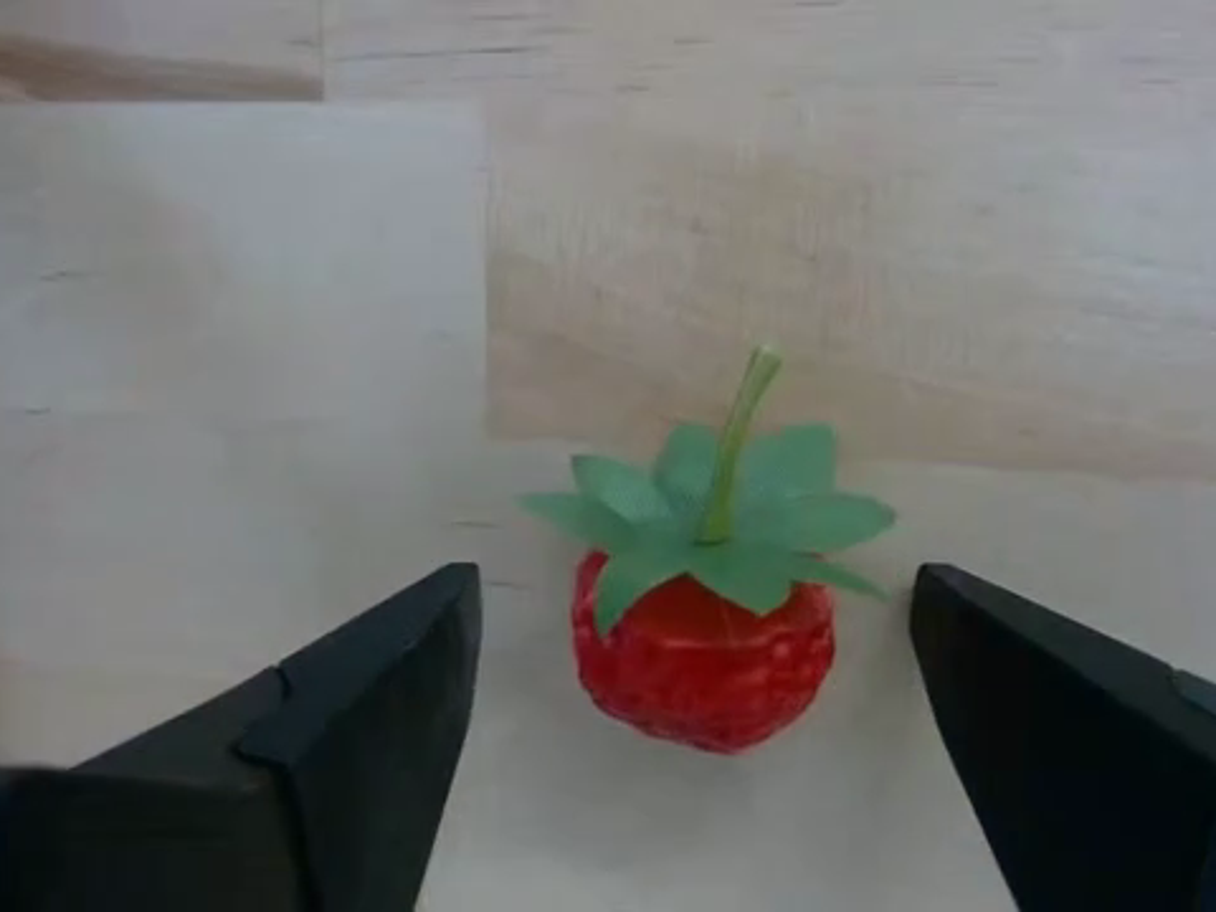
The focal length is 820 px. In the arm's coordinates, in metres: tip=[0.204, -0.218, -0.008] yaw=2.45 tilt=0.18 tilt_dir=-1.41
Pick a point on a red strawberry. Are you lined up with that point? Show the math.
Red strawberry: at (705, 652)
Spot straight below the gripper: (715, 607)
Offset right in the picture ≈ 0.001 m
Offset up in the picture ≈ 0.005 m (as if seen from straight overhead; perspective puts the point's pixel below the landing spot)
Picture right, in the arm's axes = (cos(yaw), sin(yaw)) = (cos(2.45), sin(2.45)) = (-0.770, 0.638)
Picture up, in the arm's axes = (-sin(yaw), cos(yaw)) = (-0.638, -0.770)
Move = offset right × picture right + offset up × picture up = 0.001 × (-0.770, 0.638) + 0.005 × (-0.638, -0.770) = (-0.004, -0.003) m
Goal = tip + move = (0.204, -0.218) + (-0.004, -0.003) = (0.200, -0.221) m
Length of the move = √((-0.004)² + (-0.003)²) = 0.005 m
Lined up (within 0.02 m)? 0.005 < 0.02, so yes
